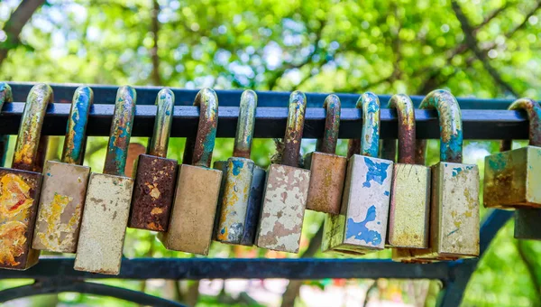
The physical length of the padlock near (x=108, y=198) comes to roughly 92 mm.
Measured in 3D, the distance from the padlock shackle near (x=120, y=131) to the padlock near (x=108, y=198) is 39 mm.
